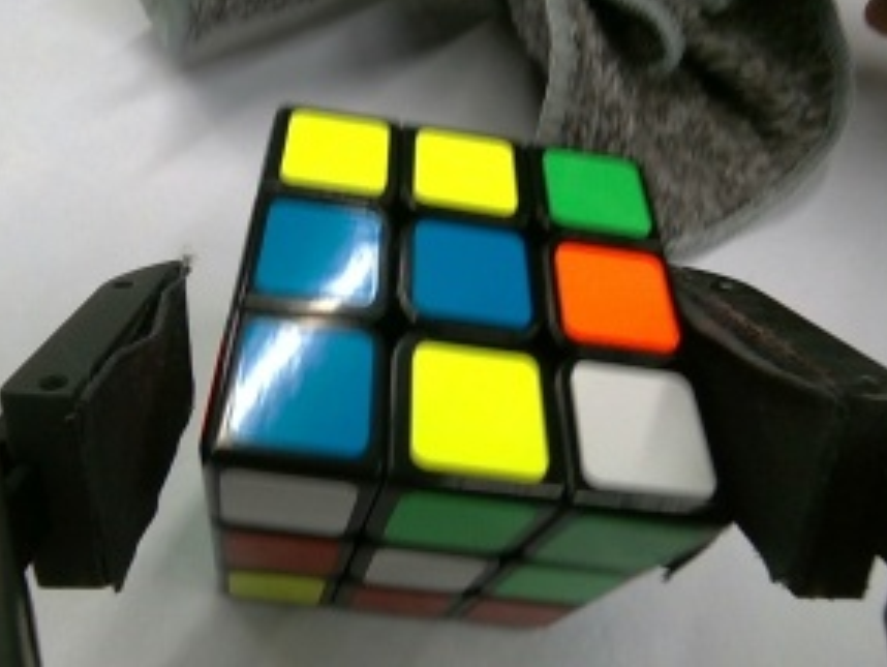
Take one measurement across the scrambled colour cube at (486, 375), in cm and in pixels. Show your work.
Physical span ≈ 5.2 cm
Edge pixels: (224, 348), (693, 397)
Apparent span = sqrt((693 - 224)^2 + (397 - 348)^2) = 472 px
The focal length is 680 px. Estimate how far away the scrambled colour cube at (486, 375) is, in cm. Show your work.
Depth = focal length * physical span / apparent span = 680 * 5.2 / 472 = 7.5 cm
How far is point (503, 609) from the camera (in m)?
0.098
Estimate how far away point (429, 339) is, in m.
0.074
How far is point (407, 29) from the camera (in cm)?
21.9
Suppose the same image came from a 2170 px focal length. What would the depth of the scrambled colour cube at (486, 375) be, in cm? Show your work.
Depth = focal length * physical span / apparent span = 2170 * 5.2 / 472 = 23.9 cm
